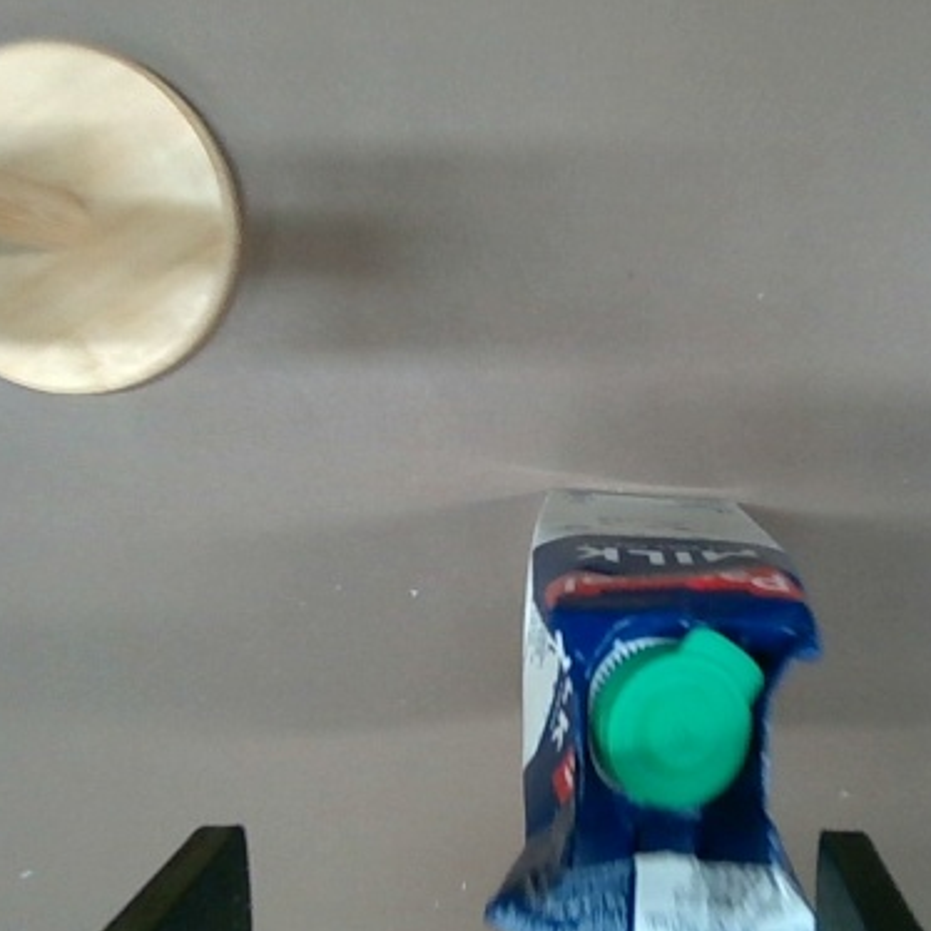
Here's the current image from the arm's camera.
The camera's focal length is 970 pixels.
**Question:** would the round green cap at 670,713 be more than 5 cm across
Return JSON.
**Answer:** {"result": false}

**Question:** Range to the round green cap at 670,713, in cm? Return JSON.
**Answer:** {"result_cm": 18.4}

